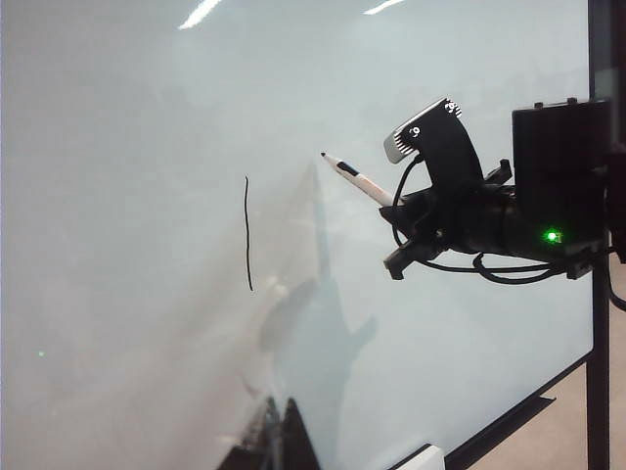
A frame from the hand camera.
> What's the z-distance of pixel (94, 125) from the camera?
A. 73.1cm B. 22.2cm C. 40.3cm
C. 40.3cm
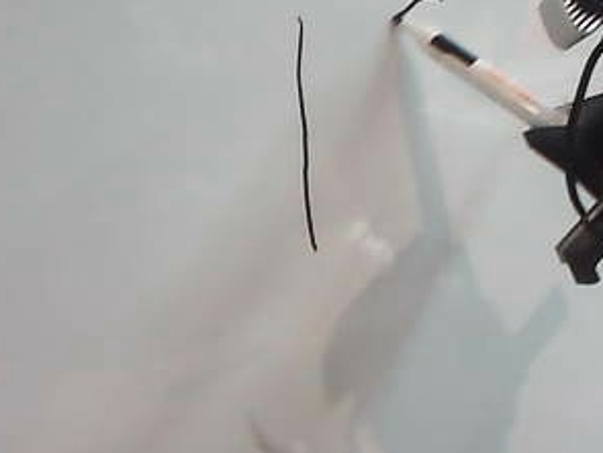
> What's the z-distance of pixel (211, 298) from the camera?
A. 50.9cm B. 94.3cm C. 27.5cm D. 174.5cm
A. 50.9cm
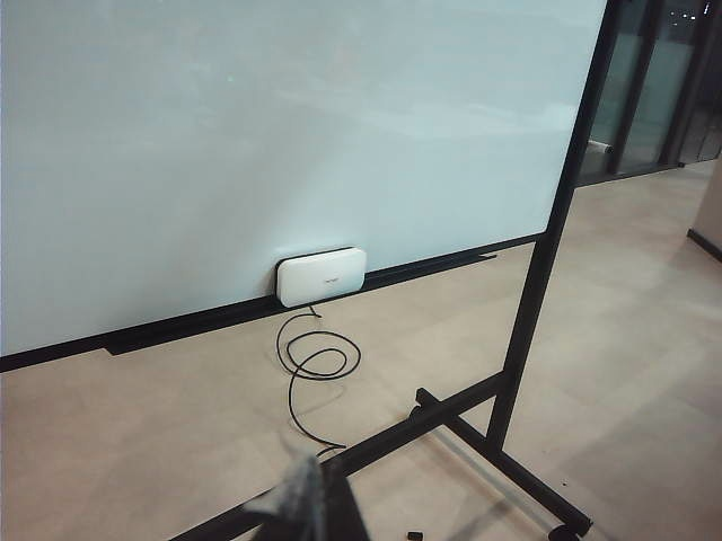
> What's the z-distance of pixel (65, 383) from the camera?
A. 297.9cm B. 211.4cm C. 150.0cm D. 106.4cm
C. 150.0cm
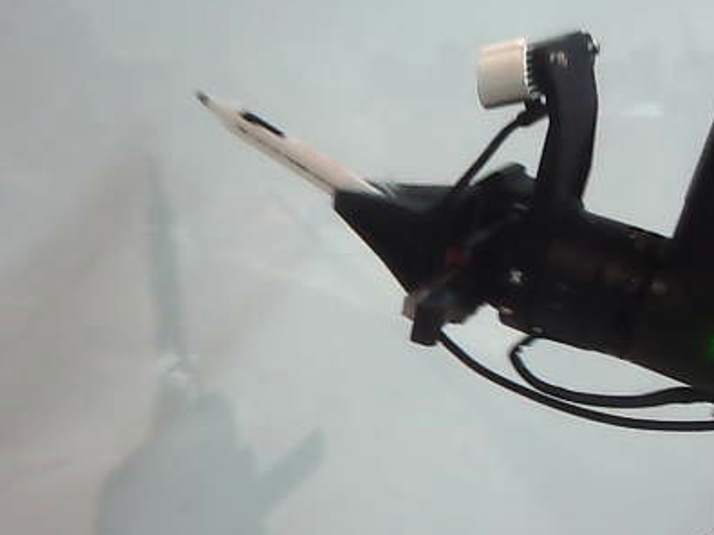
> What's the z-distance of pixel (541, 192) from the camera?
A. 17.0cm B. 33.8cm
B. 33.8cm
